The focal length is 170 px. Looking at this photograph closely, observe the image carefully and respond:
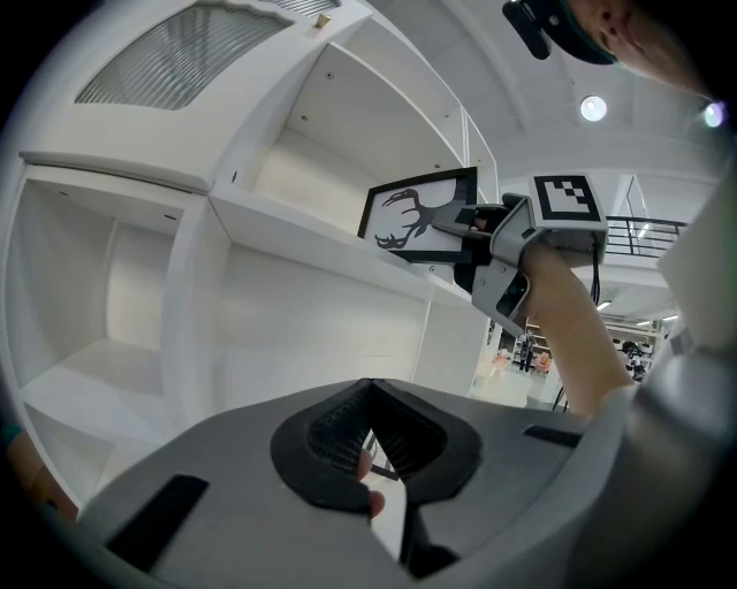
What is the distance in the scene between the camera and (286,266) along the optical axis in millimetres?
366

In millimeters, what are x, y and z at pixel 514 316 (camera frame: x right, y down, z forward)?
(131, 21, 130)

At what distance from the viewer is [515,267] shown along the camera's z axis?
0.123 meters

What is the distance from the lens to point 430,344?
660mm

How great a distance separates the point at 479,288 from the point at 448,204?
0.451 feet

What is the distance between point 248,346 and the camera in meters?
0.326

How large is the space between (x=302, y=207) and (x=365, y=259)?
0.259 meters

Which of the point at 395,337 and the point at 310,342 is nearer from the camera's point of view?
the point at 310,342

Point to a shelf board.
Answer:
(310, 242)

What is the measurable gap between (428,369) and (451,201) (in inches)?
24.30

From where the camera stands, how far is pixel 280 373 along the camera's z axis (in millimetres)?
370

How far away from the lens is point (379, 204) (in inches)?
11.95

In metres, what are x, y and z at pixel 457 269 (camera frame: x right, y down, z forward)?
(0.114, -0.031, 0.210)

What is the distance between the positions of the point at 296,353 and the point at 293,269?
202 mm

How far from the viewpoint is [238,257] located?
0.305 meters

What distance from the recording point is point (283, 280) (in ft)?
1.200

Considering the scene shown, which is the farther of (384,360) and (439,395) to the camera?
(384,360)

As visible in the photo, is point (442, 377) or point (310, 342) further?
point (442, 377)
